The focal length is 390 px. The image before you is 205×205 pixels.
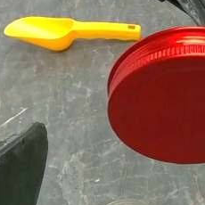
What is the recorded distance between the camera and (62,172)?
49.5cm

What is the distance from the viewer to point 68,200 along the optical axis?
1.520ft

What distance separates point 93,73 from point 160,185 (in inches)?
9.44

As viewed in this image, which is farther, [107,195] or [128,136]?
[107,195]

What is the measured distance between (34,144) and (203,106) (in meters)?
0.061

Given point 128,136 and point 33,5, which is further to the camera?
point 33,5

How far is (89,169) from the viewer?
1.597ft

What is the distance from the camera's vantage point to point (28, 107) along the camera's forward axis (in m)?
0.599

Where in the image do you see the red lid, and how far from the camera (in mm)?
(191, 96), 132 mm

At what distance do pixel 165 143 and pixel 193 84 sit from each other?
3.3 centimetres

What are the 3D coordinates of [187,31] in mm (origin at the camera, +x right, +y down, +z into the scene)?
(29, -24, 127)

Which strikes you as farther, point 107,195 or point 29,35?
point 29,35

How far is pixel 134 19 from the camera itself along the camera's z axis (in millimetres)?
701

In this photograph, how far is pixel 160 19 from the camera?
68.0 centimetres

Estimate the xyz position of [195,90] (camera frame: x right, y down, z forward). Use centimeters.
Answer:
(3.2, -0.4, 13.0)

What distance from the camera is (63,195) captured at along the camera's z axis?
1.544ft

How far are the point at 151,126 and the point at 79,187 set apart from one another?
344 mm

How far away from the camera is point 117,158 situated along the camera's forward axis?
1.602 feet
